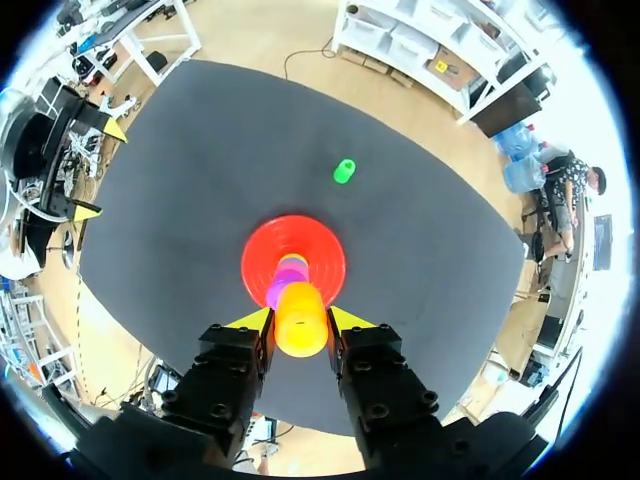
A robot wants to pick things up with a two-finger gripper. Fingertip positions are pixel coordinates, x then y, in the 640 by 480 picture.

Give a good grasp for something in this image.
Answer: [[331, 165], [354, 181]]

